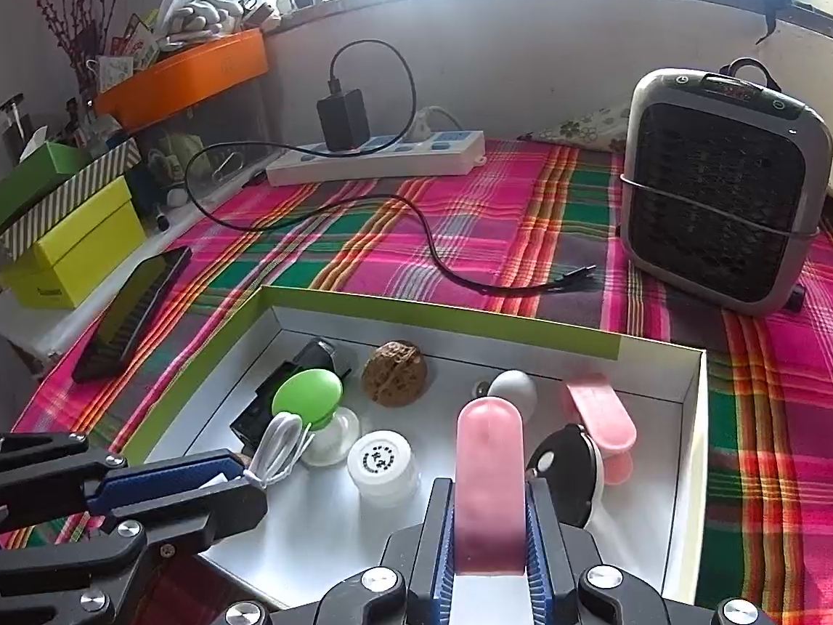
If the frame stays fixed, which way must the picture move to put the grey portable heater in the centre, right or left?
left
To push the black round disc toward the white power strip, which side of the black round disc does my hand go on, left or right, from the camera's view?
right
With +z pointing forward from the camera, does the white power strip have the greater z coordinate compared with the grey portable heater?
yes
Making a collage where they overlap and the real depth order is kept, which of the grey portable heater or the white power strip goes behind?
the white power strip
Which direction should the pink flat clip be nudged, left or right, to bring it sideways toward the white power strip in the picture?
left
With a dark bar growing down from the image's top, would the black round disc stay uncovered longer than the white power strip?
yes
